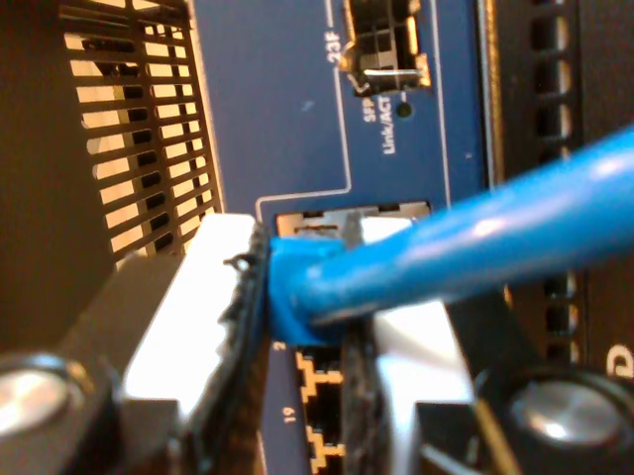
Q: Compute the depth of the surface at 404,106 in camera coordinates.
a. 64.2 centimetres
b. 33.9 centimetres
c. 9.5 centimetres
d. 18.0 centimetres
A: c.
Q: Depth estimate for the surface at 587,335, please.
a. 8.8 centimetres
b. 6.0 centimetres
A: a.
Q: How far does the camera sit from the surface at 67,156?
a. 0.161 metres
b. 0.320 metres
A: b.
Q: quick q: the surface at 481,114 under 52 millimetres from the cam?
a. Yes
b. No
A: b.
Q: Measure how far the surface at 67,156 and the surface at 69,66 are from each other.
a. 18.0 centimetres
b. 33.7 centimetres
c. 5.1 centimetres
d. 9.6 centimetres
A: c.
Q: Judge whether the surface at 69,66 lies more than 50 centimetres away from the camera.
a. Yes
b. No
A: b.
